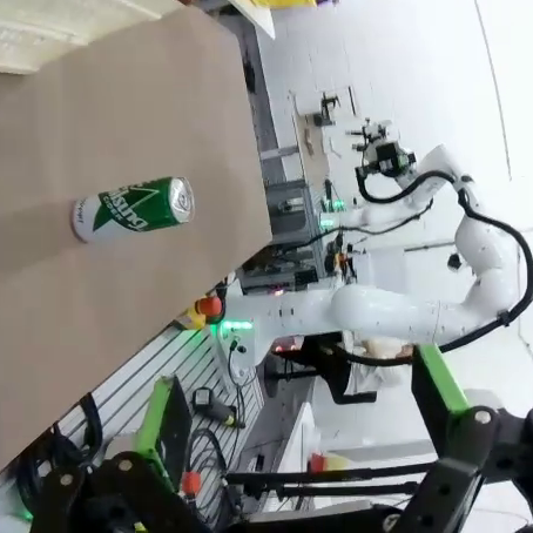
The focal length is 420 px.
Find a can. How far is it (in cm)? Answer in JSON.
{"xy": [161, 203], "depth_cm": 40.2}
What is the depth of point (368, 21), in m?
3.823
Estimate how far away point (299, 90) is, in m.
4.185
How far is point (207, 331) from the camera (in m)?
0.965
